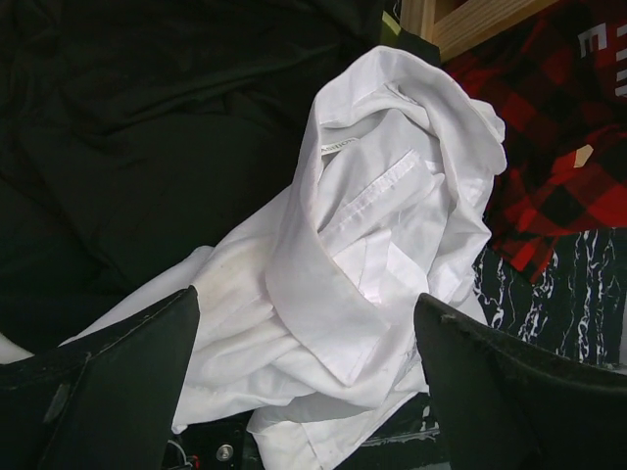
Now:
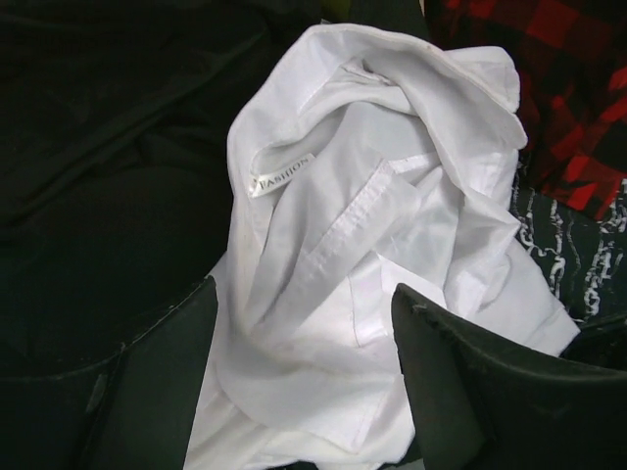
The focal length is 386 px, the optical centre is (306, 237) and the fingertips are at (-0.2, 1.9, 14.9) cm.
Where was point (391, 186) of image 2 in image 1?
[418, 164]
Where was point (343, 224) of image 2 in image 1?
[381, 183]
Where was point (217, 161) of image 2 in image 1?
[281, 125]
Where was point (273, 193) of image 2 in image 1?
[325, 156]
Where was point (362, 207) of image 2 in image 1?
[396, 174]
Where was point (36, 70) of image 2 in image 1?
[153, 23]
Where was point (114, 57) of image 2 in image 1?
[218, 30]
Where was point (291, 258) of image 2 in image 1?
[332, 206]
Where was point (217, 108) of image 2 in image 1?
[285, 93]
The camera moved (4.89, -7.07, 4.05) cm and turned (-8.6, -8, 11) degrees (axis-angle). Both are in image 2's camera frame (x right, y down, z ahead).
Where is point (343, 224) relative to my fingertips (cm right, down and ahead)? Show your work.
Match in image 1: (381, 183)
Lens distortion: small
Corrected for the turn = (381, 183) rotated by (8.6, 8, -11) degrees = (424, 99)
Disparity in y = 99 − 224 = -125 px
Pixels from centre = 99 − 237 = -138 px
Depth = (focal length × move down − pixels from centre × move ahead) ÷ disparity = (386 × (-7.07) − (-138) × 4.05) ÷ (-125) = (-2729.02 − (-558.9)) ÷ (-125) = -2170.12 ÷ (-125) = 17.4 cm
Right of the camera = (x − centre x) × depth ÷ focal length = (343 − 306) × 17.4 ÷ 386 = 1.7 cm
Down from the camera = (y − centre y) × depth ÷ focal length = (224 − 237) × 17.4 ÷ 386 = -0.6 cm
Offset = (right, down, depth) − fingertips = (1.7, -0.6, 17.4) − (-0.2, 1.9, 14.9) = (1.9, -2.5, 2.5) cm
Is that point where the fingertips would close? no
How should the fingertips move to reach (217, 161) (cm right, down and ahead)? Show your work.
Match in image 1: (281, 125)
Lens distortion: small
Corrected for the turn = (281, 125) rotated by (8.6, 8, -11) degrees = (307, 62)
Disparity in y = 62 − 161 = -99 px
Pixels from centre = 62 − 237 = -175 px
Depth = (focal length × move down − pixels from centre × move ahead) ÷ disparity = (386 × (-7.07) − (-175) × 4.05) ÷ (-99) = (-2729.02 − (-708.75)) ÷ (-99) = -2020.27 ÷ (-99) = 20.4 cm
Right of the camera = (x − centre x) × depth ÷ focal length = (217 − 306) × 20.4 ÷ 386 = -4.7 cm
Down from the camera = (y − centre y) × depth ÷ focal length = (161 − 237) × 20.4 ÷ 386 = -4.0 cm
Offset = (right, down, depth) − fingertips = (-4.7, -4.0, 20.4) − (-0.2, 1.9, 14.9) = (-4.5, -5.9, 5.5) cm
Is that point where the fingertips would close? no
